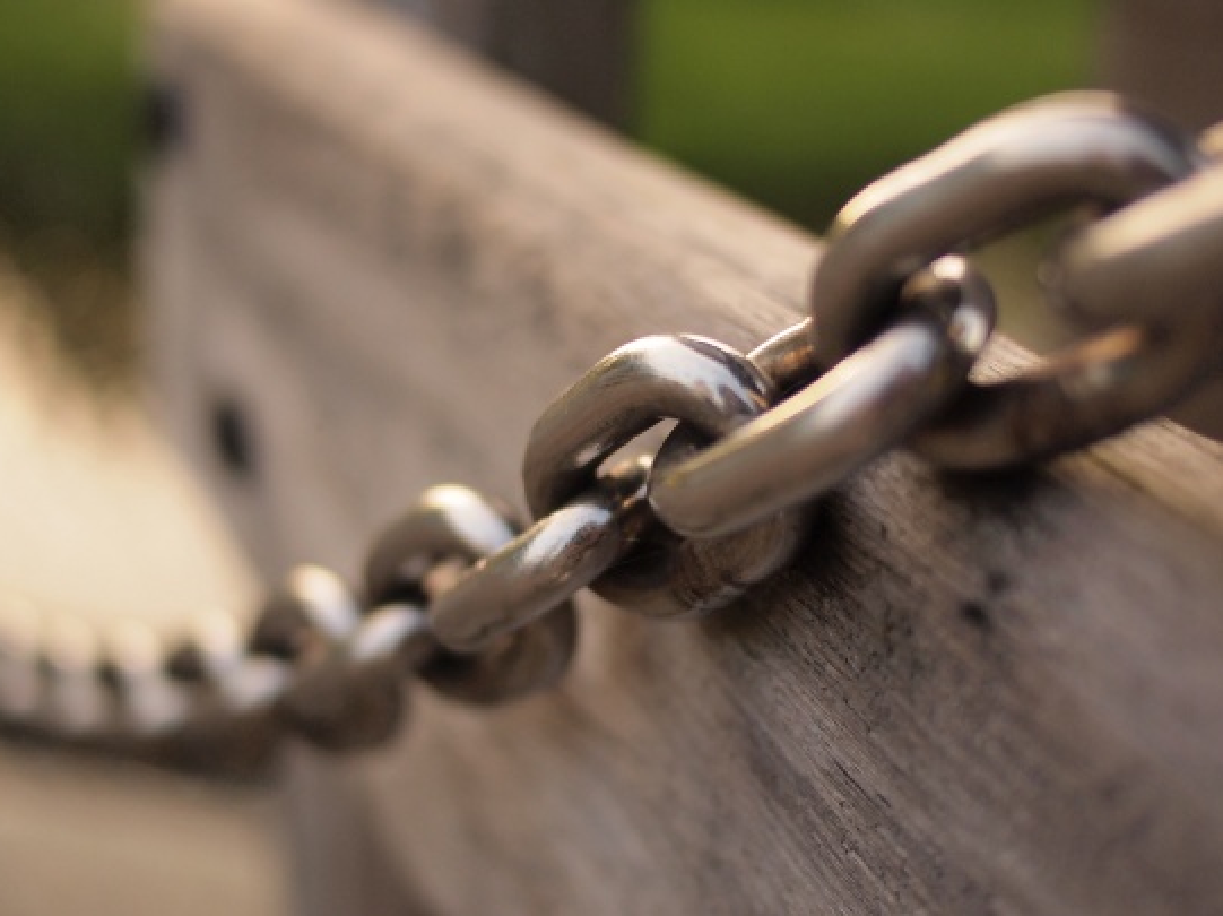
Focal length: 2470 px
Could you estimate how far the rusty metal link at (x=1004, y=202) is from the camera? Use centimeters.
20.5 cm.

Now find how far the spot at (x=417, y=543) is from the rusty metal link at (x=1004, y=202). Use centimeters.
10.5 cm.

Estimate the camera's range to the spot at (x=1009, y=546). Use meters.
0.222 m.

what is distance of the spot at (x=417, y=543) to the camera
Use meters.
0.288 m.

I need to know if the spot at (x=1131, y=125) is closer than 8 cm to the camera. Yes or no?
No.

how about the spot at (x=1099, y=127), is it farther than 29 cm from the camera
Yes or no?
No.

